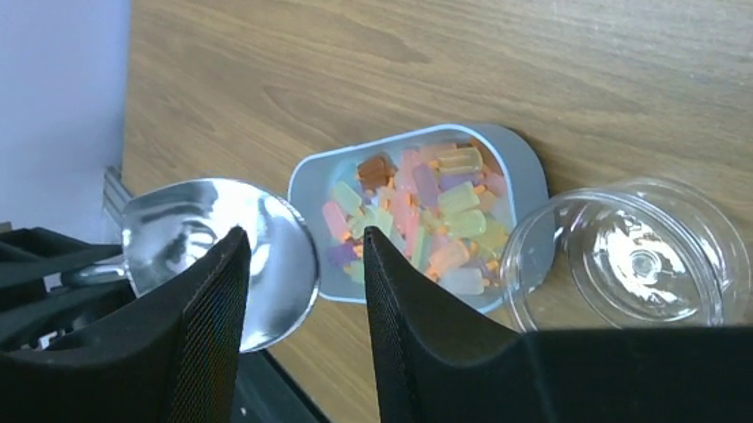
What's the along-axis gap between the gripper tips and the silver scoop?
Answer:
40mm in the pointing direction.
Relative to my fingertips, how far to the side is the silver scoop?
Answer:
Roughly 54mm to the left.
